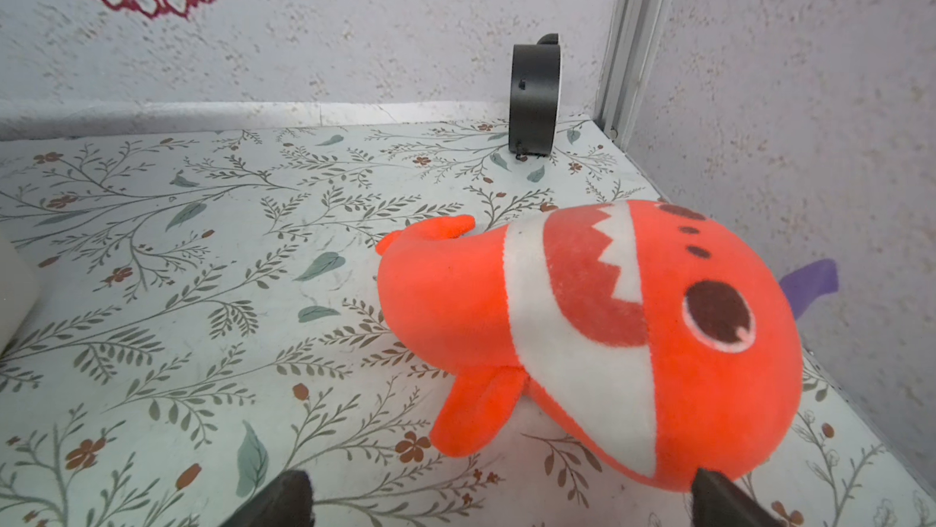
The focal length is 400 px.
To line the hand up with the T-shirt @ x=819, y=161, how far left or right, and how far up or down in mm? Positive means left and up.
no T-shirt visible
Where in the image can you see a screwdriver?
screwdriver not found
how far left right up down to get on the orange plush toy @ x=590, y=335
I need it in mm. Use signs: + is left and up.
-31, +6
